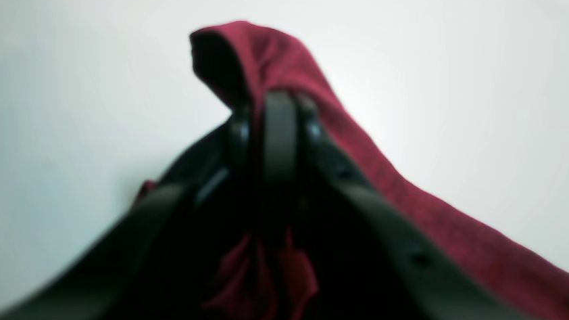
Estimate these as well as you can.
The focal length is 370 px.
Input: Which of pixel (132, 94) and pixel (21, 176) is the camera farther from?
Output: Pixel (132, 94) sits farther back.
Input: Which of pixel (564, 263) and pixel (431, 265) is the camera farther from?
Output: Pixel (564, 263) sits farther back.
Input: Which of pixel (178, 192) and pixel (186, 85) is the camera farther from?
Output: Pixel (186, 85) sits farther back.
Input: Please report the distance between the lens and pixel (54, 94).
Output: Close to 17.9 cm.
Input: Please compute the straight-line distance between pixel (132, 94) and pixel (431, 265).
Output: That's roughly 16.9 cm.
